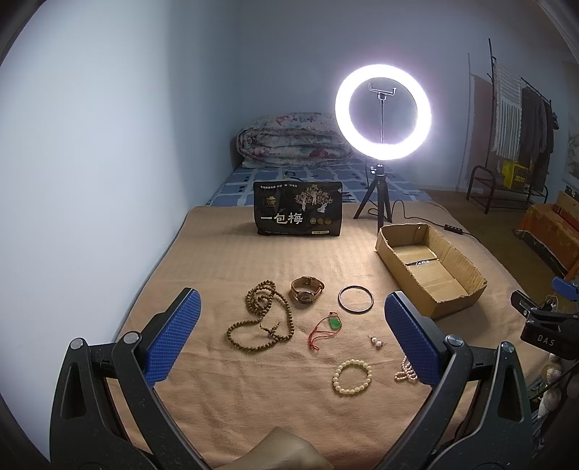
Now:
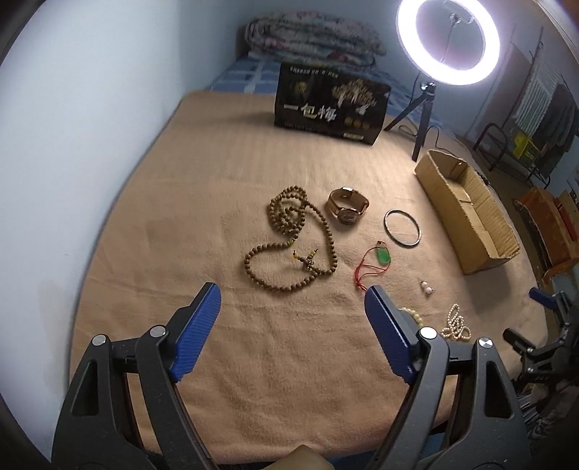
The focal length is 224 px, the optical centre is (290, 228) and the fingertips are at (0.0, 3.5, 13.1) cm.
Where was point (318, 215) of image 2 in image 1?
[282, 299]
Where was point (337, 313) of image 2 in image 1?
[292, 365]
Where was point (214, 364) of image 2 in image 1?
[201, 396]
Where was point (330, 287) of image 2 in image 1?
[288, 348]
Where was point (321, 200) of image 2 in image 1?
[286, 288]
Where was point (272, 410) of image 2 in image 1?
[238, 429]
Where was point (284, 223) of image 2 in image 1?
[256, 307]
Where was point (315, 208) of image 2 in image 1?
[280, 295]
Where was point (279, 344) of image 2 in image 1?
[247, 385]
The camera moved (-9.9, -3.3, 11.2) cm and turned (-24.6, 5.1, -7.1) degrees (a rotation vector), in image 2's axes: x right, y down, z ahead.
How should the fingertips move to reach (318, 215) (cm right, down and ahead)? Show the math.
In image 1: (282, 299)
Lens distortion: small
Without the rotation = (282, 299) rotated by (24.6, -5.1, 7.1) degrees = (260, 198)
Disparity in x = 260 - 318 = -58 px
Pixels from centre = 260 - 290 = -30 px
Depth = (focal length · move right - pixels from centre · move ahead) / disparity = (224 · (-9.9) - (-30) · 11.2) / (-58) = (-2217.6 - (-336)) / (-58) = -1881.6 / (-58) = 32.4 cm
Right of the camera = (x - centre x) · depth / focal length = (318 - 290) · 32.4 / 224 = 4.0 cm
Down from the camera = (y - centre y) · depth / focal length = (215 - 228) · 32.4 / 224 = -1.9 cm
From the fingertips = (right, down, depth) - fingertips = (4.0, -1.9, 32.4) - (0.0, 3.5, 13.1) = (4.0, -5.4, 19.3) cm
Between the fingers? no
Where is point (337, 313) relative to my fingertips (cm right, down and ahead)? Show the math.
In image 1: (292, 365)
Lens distortion: too large to triangulate
Depth ≈ 24.2 cm
Right of the camera ≈ 5.4 cm
Down from the camera ≈ 9.9 cm
From the fingertips = (right, down, depth) - fingertips = (5.4, 9.9, 24.2) - (0.0, 3.5, 13.1) = (5.4, 6.4, 11.1) cm
Between the fingers? no
